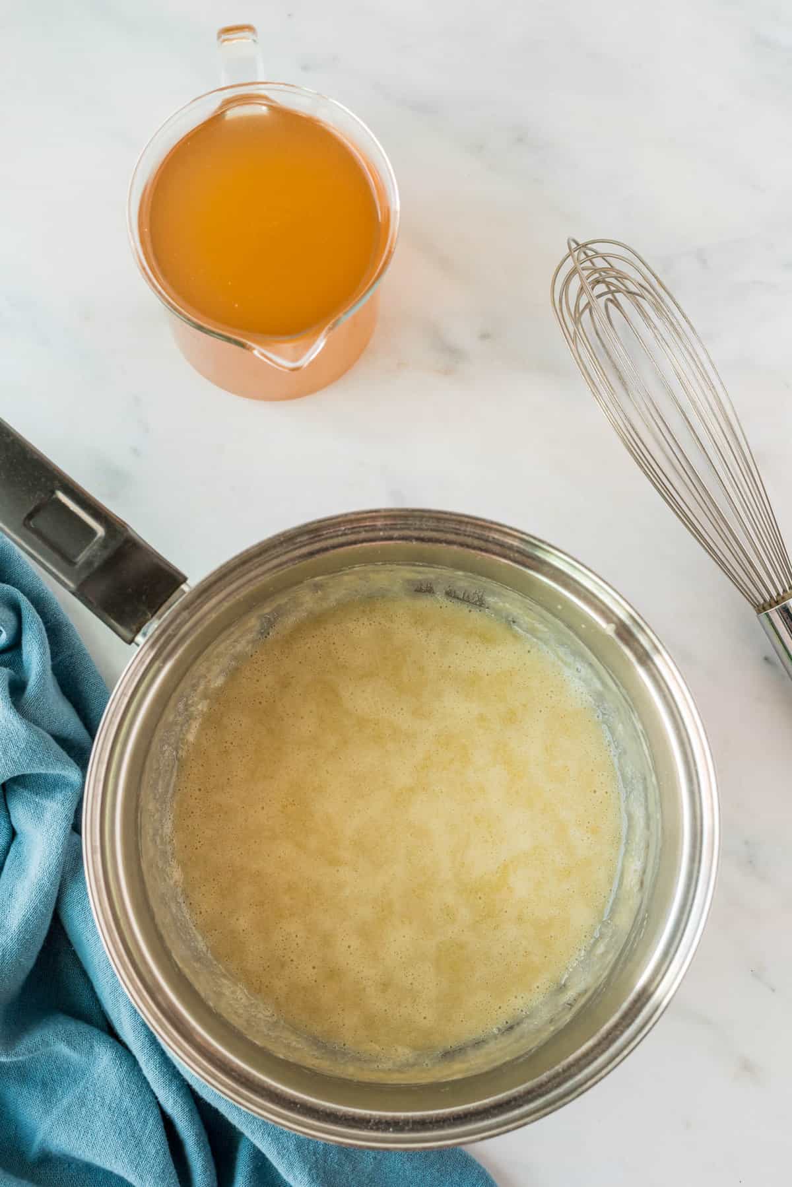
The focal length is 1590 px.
<question>What's the depth of the foamy yellow mixture in this frame?</question>
<answer>That's 0.550 m.</answer>
<question>Quick one: depth of the pan interior?</question>
<answer>The camera is 0.550 m from the pan interior.</answer>
<question>Could you tell me how far apart the glass measuring cup @ (255, 349) and the pan interior @ (185, 728) really are?</question>
<answer>Straight line: 0.132 m.</answer>
<question>Work out how far the point at (251, 785) is from the camera's viewpoint.</question>
<answer>Approximately 0.550 m.</answer>
<question>What is the depth value of the point at (26, 731)?</question>
<answer>0.554 m from the camera.</answer>
<question>distance camera the glass measuring cup</question>
<answer>About 0.531 m from the camera.</answer>
